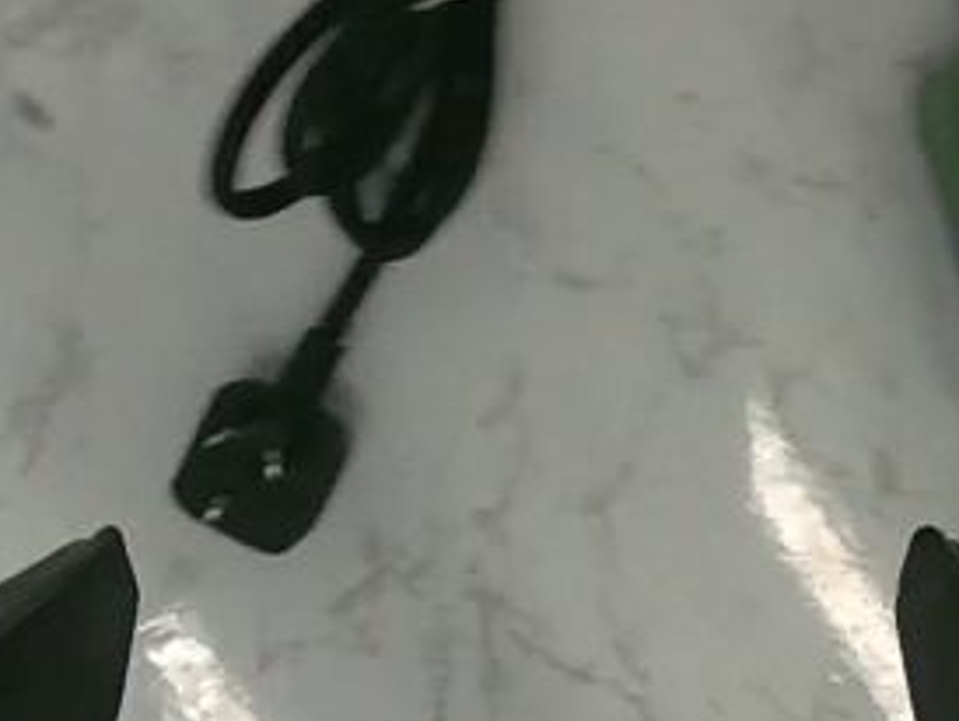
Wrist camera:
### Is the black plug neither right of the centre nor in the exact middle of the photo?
yes

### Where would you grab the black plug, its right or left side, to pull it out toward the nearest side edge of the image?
left

